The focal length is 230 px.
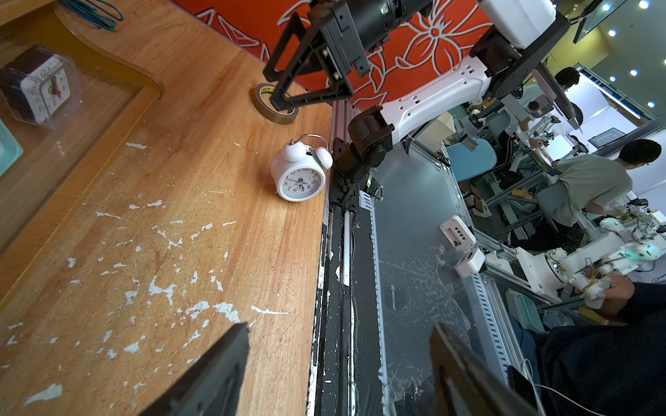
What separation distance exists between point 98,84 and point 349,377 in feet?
1.68

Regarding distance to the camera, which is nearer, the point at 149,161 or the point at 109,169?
the point at 109,169

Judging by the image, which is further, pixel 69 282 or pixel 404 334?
pixel 404 334

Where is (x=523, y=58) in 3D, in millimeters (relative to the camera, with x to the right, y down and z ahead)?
(308, -221, 384)

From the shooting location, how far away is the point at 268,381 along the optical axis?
10.35 inches

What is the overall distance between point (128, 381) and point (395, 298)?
0.37 m

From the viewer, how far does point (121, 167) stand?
29.2 cm

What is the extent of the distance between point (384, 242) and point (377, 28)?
14.09 inches

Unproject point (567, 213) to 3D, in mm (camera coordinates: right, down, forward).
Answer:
(2006, 103, 2026)

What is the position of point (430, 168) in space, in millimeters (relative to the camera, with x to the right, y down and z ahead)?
(337, -110, 838)

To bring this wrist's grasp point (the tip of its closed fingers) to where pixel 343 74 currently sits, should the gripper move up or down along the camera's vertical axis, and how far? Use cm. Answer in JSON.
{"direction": "up", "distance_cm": 16.9}

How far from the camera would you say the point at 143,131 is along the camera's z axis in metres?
0.33

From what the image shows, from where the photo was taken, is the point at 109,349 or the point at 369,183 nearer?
the point at 109,349

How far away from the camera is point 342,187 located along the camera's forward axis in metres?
0.49

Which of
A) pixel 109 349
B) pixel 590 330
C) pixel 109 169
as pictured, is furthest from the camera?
pixel 590 330

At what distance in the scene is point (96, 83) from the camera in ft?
1.06

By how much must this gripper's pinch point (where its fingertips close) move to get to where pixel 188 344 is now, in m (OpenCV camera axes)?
(-0.154, 0.089, 0.146)

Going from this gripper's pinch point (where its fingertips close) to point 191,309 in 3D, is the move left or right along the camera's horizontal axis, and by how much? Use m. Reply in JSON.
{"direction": "left", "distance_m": 0.160}

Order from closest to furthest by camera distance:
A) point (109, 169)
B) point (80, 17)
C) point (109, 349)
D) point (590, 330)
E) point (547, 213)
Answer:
point (109, 349) → point (109, 169) → point (80, 17) → point (590, 330) → point (547, 213)

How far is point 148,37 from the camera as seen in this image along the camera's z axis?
0.42 m

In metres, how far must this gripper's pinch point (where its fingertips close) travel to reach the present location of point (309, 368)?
0.25

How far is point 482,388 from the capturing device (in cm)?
6.1

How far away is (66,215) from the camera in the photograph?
0.22 m

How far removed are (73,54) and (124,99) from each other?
0.221ft

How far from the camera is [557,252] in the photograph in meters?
0.73

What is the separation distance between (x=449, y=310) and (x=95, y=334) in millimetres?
551

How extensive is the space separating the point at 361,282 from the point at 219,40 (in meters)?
0.59
